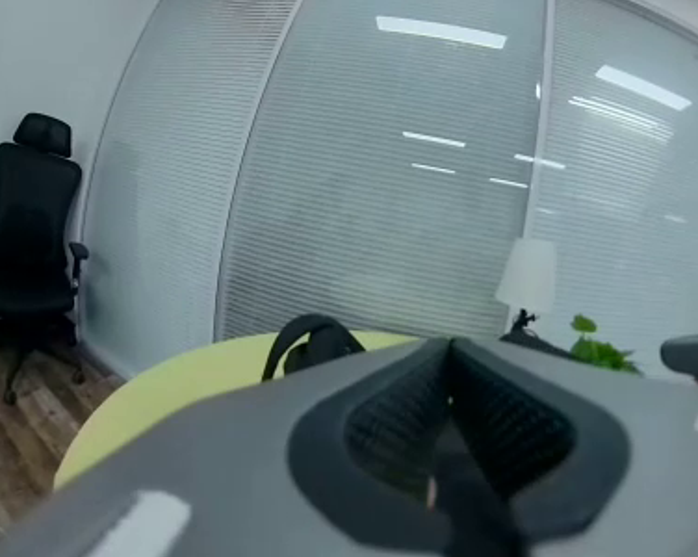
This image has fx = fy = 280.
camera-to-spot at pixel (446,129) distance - 83cm.
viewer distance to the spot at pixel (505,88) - 74cm.
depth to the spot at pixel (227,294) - 114cm.
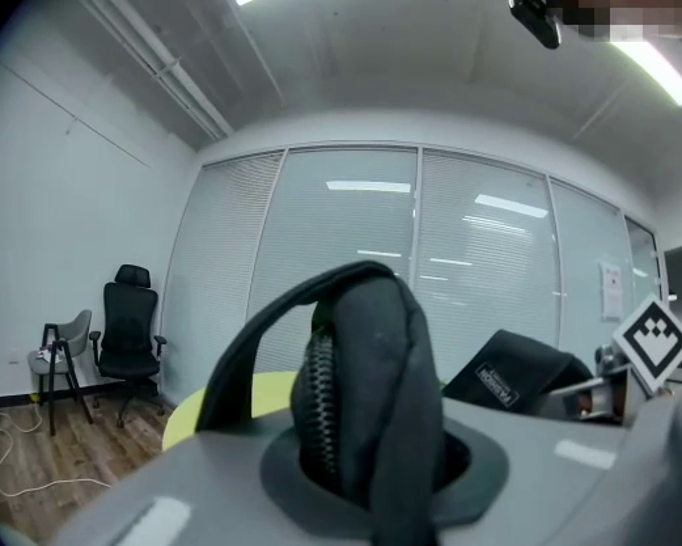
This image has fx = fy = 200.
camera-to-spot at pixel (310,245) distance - 136cm.
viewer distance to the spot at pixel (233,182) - 170cm.
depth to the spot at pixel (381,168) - 139cm.
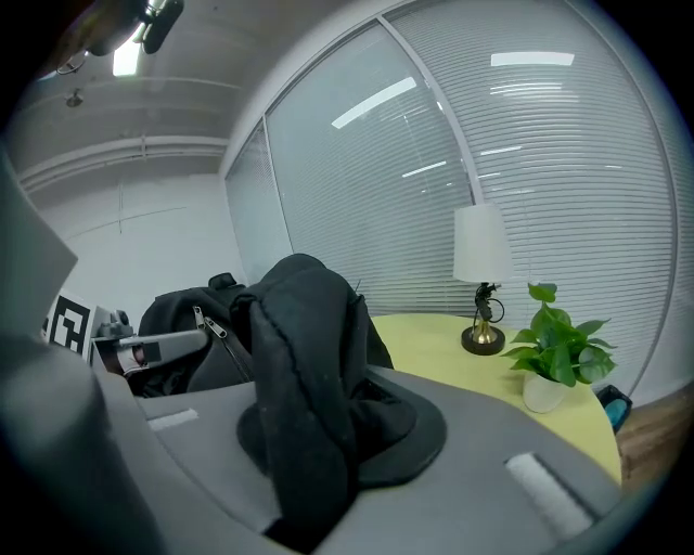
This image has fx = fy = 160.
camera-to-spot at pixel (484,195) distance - 45cm.
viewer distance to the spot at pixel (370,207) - 73cm.
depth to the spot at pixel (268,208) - 119cm.
